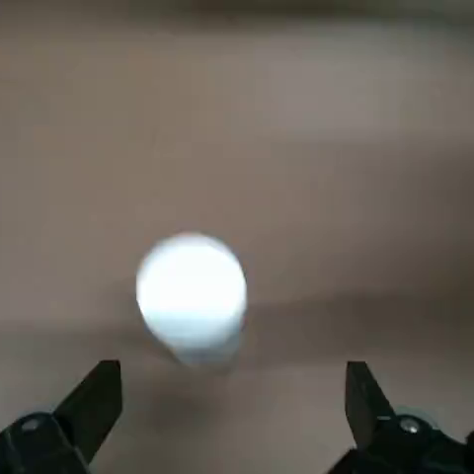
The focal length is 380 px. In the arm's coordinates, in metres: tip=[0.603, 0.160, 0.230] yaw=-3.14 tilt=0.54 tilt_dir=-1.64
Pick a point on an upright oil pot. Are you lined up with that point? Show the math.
Upright oil pot: at (191, 290)
Spot straight below the gripper: (241, 390)
Offset right in the picture ~ -0.027 m
Offset up in the picture ~ 0.044 m
Picture right, in the arm's axes = (cos(yaw), sin(yaw)) = (cos(-3.14), sin(-3.14)) = (-1.000, -0.002)
Picture up, in the arm's axes = (-sin(yaw), cos(yaw)) = (0.002, -1.000)
Move = offset right * picture right + offset up * picture up = -0.027 * (-1.000, -0.002) + 0.044 * (0.002, -1.000) = (0.027, -0.044) m
Goal = tip + move = (0.603, 0.160) + (0.027, -0.044) = (0.630, 0.116) m
Length of the move = sqrt(0.027**2 + (-0.044)**2) = 0.052 m
Lined up (within 0.02 m)? 0.052 >= 0.02, so no
